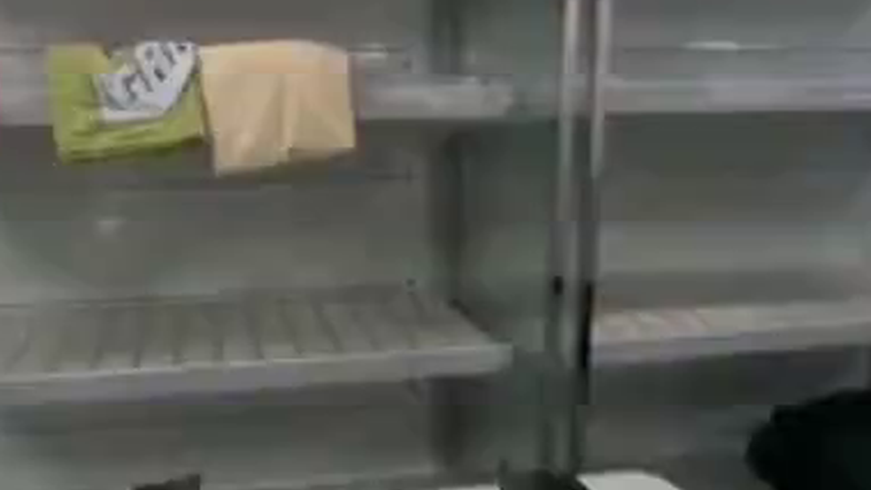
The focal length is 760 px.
**the cloth @ (274, 83) how wide
Options: 33.9 cm | 62.2 cm | 18.5 cm**
18.5 cm

**Depth of the cloth @ (274, 83) from the viewer?
Options: 68.4 cm | 98.2 cm**
98.2 cm

